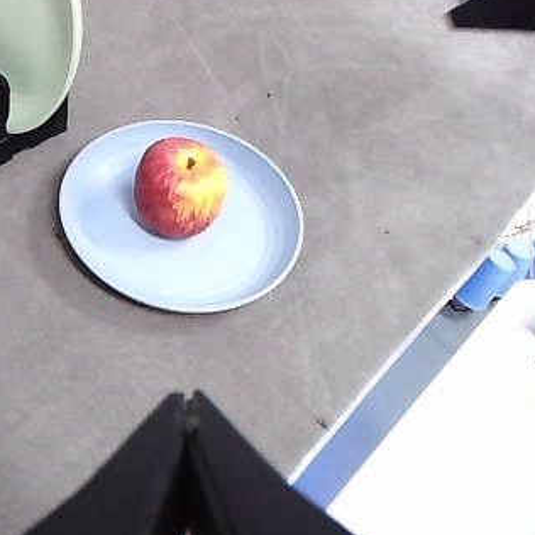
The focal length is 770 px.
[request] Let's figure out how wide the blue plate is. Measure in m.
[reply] 0.196
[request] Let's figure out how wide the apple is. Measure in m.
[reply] 0.072
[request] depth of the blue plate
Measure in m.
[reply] 0.604
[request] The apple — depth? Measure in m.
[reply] 0.583
